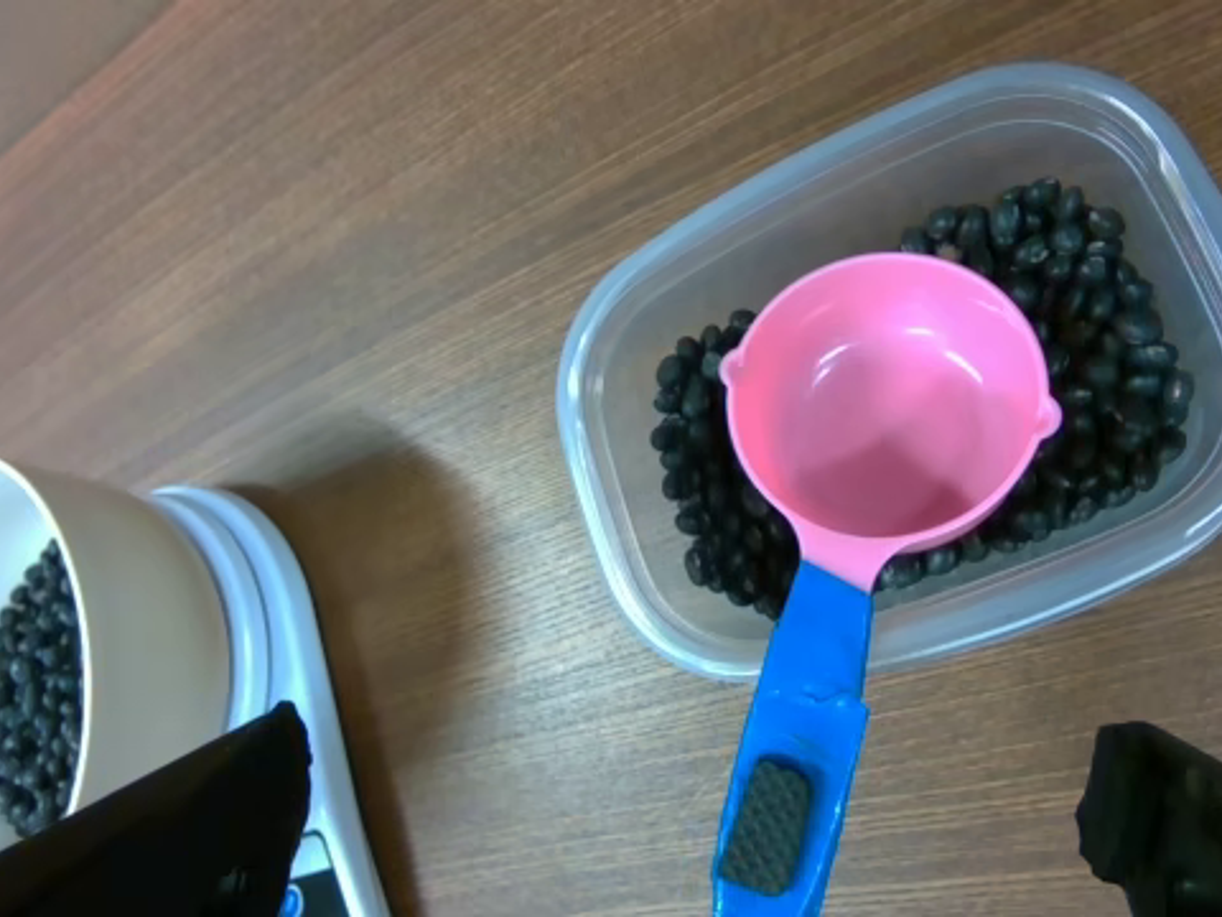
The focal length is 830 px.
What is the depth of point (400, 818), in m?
0.325
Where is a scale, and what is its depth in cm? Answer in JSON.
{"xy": [278, 666], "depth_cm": 32.4}
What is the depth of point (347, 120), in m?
0.364
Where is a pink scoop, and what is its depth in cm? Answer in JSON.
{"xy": [897, 411], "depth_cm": 22.3}
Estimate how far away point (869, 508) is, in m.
0.214
